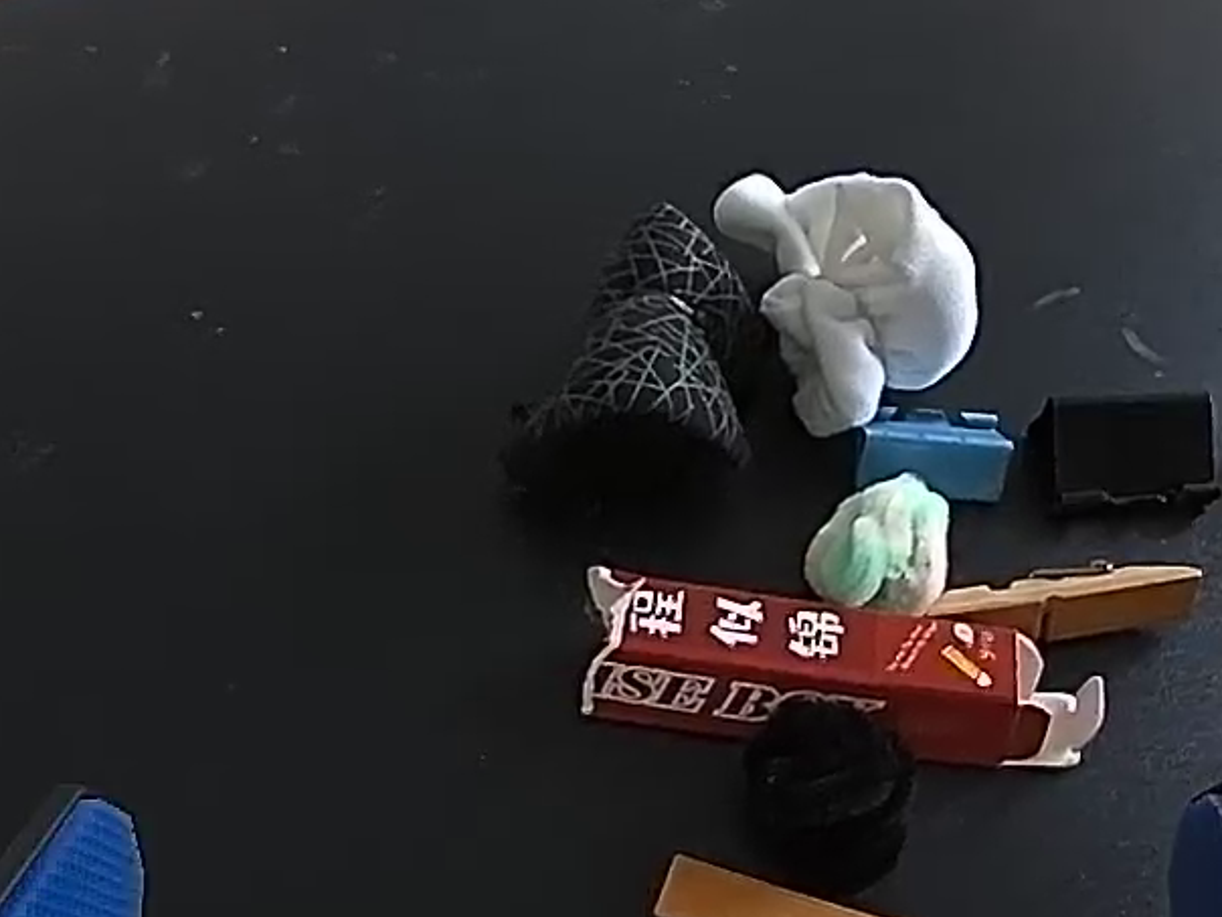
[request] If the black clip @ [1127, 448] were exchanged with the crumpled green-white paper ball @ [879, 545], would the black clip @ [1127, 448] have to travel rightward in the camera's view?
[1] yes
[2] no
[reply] 2
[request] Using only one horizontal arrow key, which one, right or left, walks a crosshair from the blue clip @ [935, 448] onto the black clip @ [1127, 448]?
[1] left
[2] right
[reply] 2
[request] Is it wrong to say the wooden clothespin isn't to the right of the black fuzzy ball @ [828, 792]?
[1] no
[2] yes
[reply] 2
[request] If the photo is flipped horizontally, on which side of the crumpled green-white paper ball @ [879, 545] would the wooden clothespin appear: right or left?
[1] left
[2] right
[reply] 1
